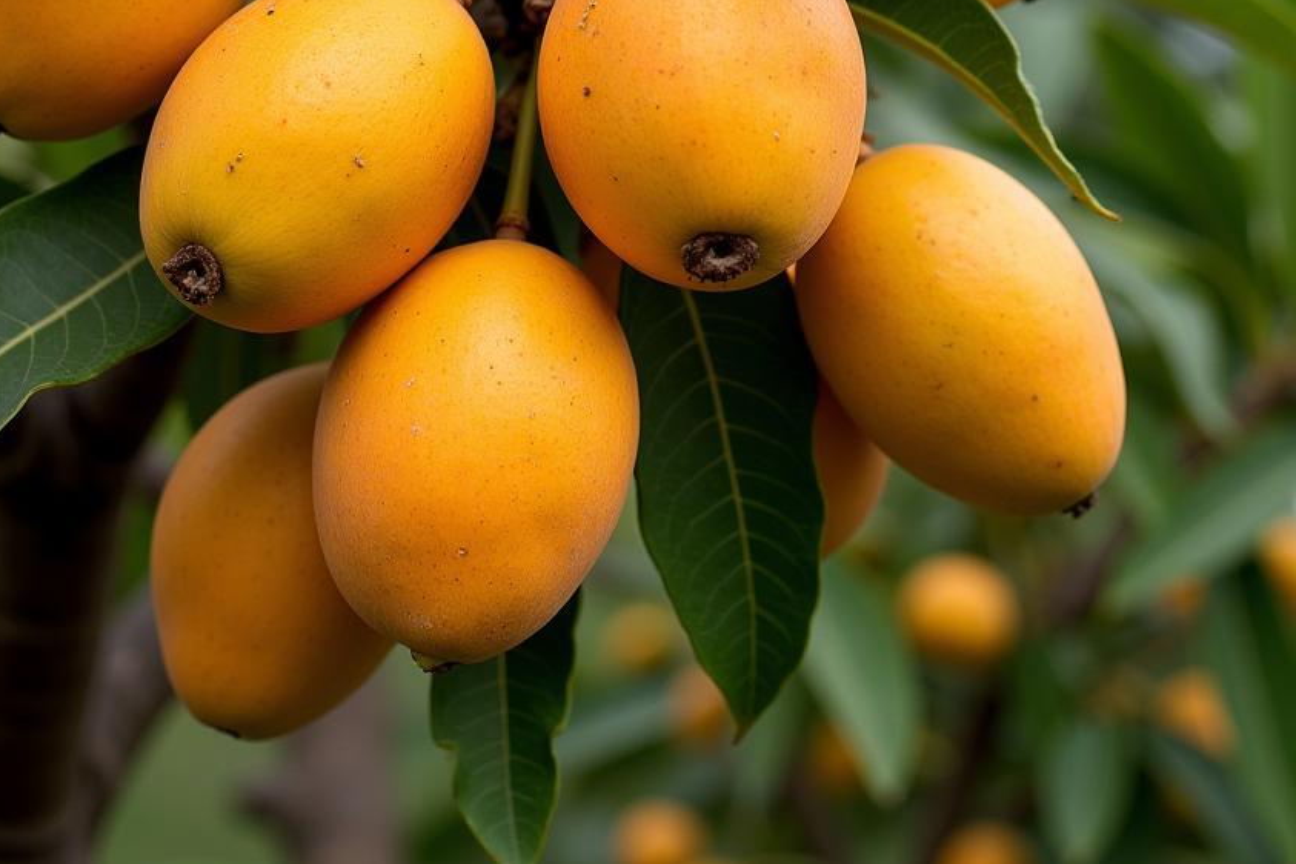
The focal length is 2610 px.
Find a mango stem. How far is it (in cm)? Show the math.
Location: (520, 165)
Edges: (511, 239), (534, 51)
Size in the image = √((534 − 511)² + (239 − 51)²) = 189 px
Actual size ≈ 3.9 cm
Depth = focal length × actual size ÷ size in the image = 2610 × 3.9 ÷ 189 = 53.9 cm
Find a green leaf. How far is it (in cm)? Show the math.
Location: (727, 477)
Edges: (706, 294), (757, 717)
Size in the image = √((757 − 706)² + (717 − 294)²) = 426 px
Actual size ≈ 9.0 cm
Depth = focal length × actual size ÷ size in the image = 2610 × 9.0 ÷ 426 = 55.1 cm
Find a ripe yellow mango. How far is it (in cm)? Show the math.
Location: (474, 449)
Edges: (422, 657), (525, 248)
Size in the image = √((525 − 422)² + (657 − 248)²) = 422 px
Actual size ≈ 7.9 cm
Depth = focal length × actual size ÷ size in the image = 2610 × 7.9 ÷ 422 = 48.9 cm
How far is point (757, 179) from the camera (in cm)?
47.0
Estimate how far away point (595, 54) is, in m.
0.483
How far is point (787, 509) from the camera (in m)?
0.547
